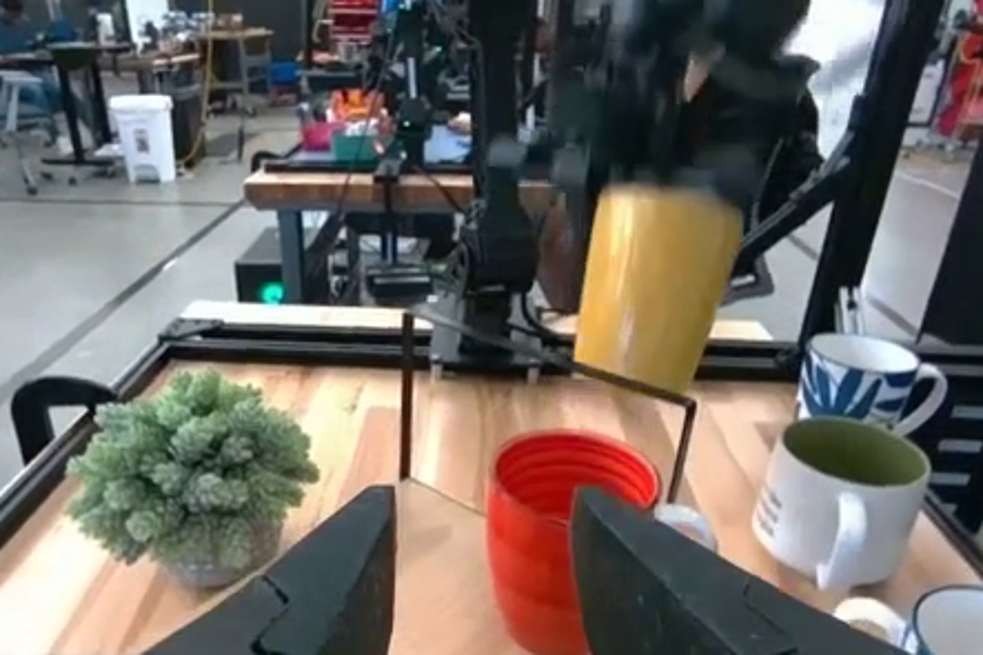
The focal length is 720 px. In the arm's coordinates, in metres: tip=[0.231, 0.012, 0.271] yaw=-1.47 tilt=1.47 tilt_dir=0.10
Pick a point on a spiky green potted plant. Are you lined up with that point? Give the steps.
Spiky green potted plant: pixel (194, 467)
Spot straight below the gripper: below the picture
Offset right in the picture ≈ -0.157 m
Offset up in the picture ≈ 0.292 m
Picture right, in the arm's axes = (cos(yaw), sin(yaw)) = (cos(-1.47), sin(-1.47)) = (0.101, -0.995)
Picture up, in the arm's axes = (-sin(yaw), cos(yaw)) = (0.995, 0.101)
Move = offset right · picture right + offset up · picture up = -0.157 · (0.101, -0.995) + 0.292 · (0.995, 0.101) = (0.275, 0.186) m
Goal = tip + move = (0.231, 0.012) + (0.275, 0.186) = (0.506, 0.198) m
Distance to move = √(0.275² + 0.186²) = 0.332 m
Lined up (within 0.02 m)? 0.332 ≥ 0.02, so no
